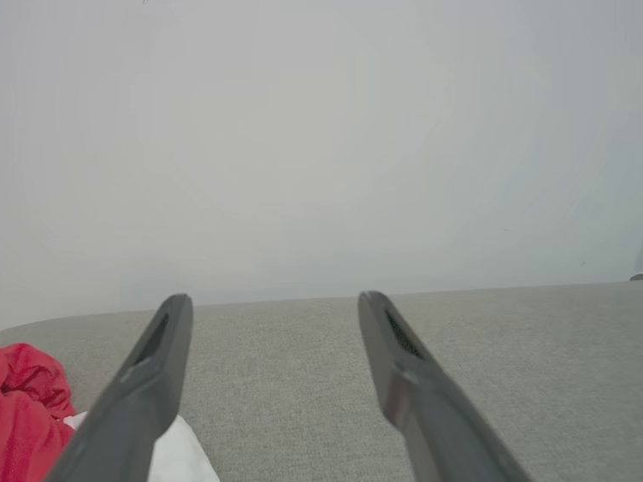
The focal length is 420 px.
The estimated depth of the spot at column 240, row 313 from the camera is 448 mm.
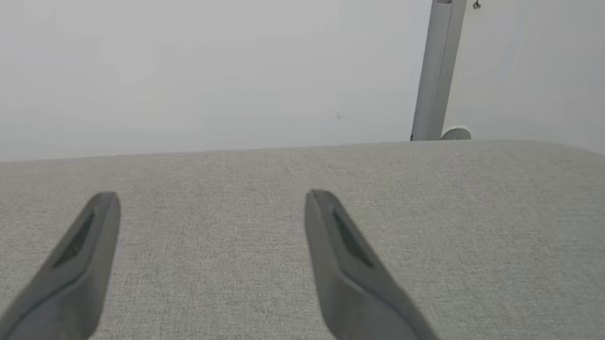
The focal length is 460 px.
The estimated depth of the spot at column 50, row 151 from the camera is 591 mm.
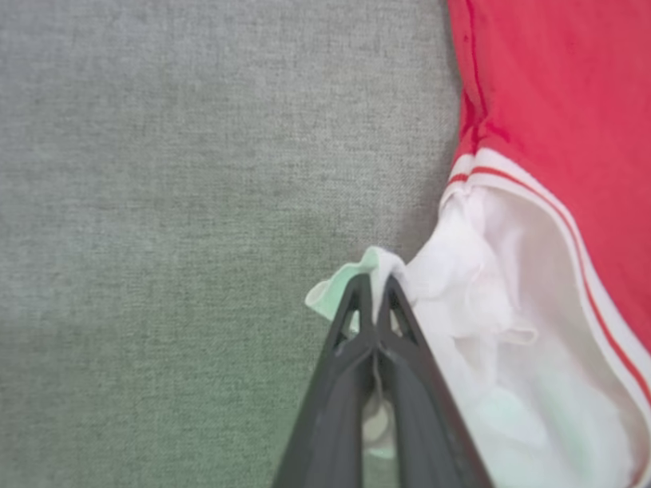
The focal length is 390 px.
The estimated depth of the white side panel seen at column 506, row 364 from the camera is 116 mm.
